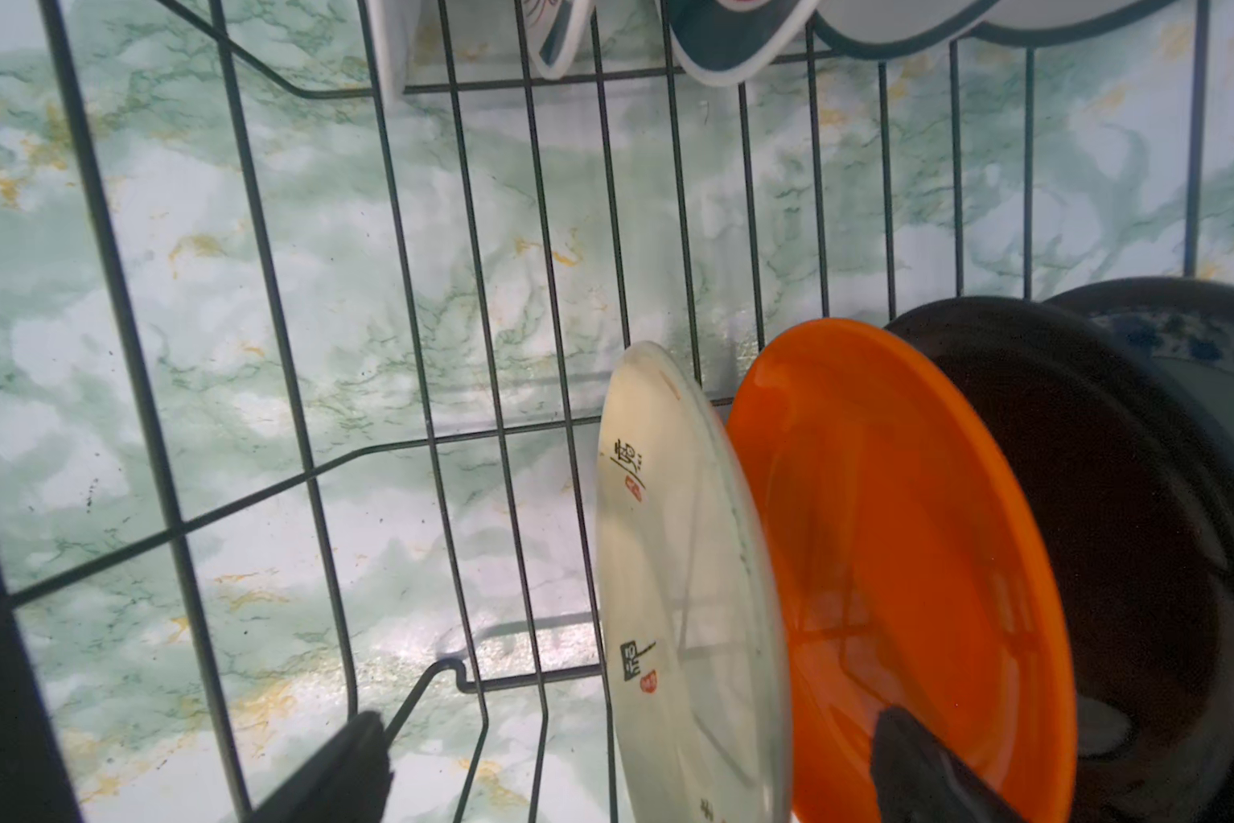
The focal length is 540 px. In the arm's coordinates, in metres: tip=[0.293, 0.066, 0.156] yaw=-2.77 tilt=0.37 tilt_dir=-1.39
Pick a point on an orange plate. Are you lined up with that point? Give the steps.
Orange plate: pixel (871, 409)
Spot straight below the gripper: (595, 539)
Gap right in the image: about 0.071 m
Gap up in the image: about 0.052 m
Image right, in the arm's axes = (cos(yaw), sin(yaw)) = (cos(-2.77), sin(-2.77)) = (-0.932, -0.363)
Image up, in the arm's axes = (-sin(yaw), cos(yaw)) = (0.363, -0.932)
Move = gap right * image right + gap up * image up = 0.071 * (-0.932, -0.363) + 0.052 * (0.363, -0.932) = (-0.047, -0.074) m
New position = tip + move = (0.293, 0.066) + (-0.047, -0.074) = (0.246, -0.008) m
Length of the move = sqrt((-0.047)^2 + (-0.074)^2) = 0.088 m
Lined up (within 0.02 m)? 0.088 >= 0.02, so no
